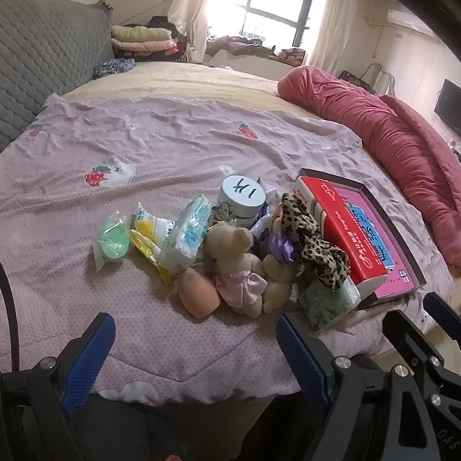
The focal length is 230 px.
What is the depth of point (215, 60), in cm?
211.3
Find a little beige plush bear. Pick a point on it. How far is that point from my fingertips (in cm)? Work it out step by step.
Where the fingertips would meet: at (196, 310), depth ≈ 13.1 cm
Little beige plush bear: at (240, 283), depth ≈ 22.4 cm
Forward = object depth - fingertip depth = 22.4 - 13.1 = 9.3 cm
Right of the fingertips ≈ 4.3 cm
Down from the fingertips ≈ -0.2 cm
Distance = √(forward² + right² + down²) = √(9.3² + 4.3² + (-0.2)²) = 10.2 cm
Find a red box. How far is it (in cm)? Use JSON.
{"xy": [340, 228], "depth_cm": 24.1}
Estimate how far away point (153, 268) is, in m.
0.268
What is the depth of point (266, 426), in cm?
27.3
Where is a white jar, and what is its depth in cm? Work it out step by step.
Pixel: (242, 194)
Edges: (220, 189), (260, 210)
Size in pixels = √((260 - 220)² + (210 - 189)²) = 45 px
Actual size ≈ 4.6 cm
Depth = focal length · actual size / size in pixels = 230 · 4.6 / 45 = 23.5 cm
